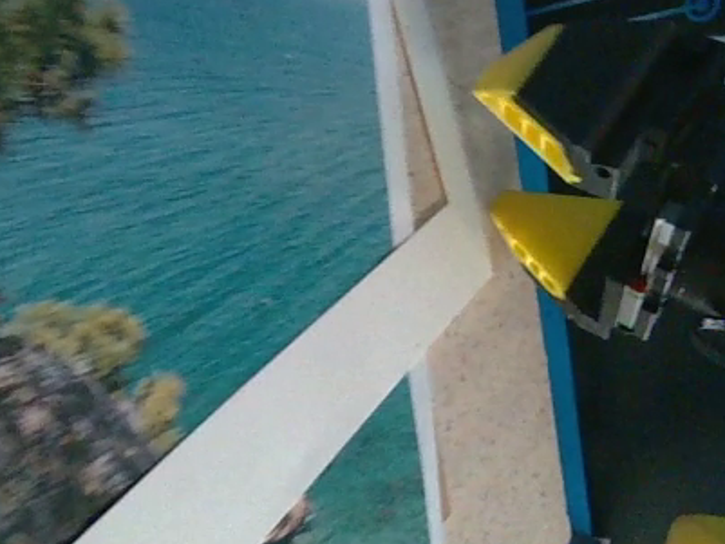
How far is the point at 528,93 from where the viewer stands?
0.257 meters

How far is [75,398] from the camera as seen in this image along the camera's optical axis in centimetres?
17.4

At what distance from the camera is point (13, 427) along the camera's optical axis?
15.9 centimetres

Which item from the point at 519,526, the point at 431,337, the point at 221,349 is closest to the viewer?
the point at 221,349

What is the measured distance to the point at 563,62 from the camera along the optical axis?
259mm

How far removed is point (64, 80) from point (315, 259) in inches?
4.37

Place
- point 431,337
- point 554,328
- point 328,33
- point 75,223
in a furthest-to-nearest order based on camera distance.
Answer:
point 554,328, point 431,337, point 328,33, point 75,223

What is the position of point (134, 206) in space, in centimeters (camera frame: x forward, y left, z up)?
(19.1, 6.3, 1.8)

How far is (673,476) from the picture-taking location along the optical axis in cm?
50.1

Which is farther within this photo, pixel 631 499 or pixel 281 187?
pixel 631 499

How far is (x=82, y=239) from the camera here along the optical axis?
0.579 ft

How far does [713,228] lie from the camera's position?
26.7cm

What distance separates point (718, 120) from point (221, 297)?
0.609ft

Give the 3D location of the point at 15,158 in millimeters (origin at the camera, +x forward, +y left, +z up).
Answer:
(162, 83, 27)

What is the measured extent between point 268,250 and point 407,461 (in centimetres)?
12.4

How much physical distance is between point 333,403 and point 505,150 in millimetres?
201

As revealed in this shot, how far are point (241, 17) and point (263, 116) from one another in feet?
0.106

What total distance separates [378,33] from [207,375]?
0.165 metres

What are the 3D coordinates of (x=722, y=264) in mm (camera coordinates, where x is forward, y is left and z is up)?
(266, -130, 2)

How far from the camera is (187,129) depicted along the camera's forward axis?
208 mm

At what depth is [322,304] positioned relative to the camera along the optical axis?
26.0cm

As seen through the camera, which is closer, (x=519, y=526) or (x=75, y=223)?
(x=75, y=223)

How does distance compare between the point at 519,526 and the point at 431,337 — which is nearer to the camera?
the point at 431,337
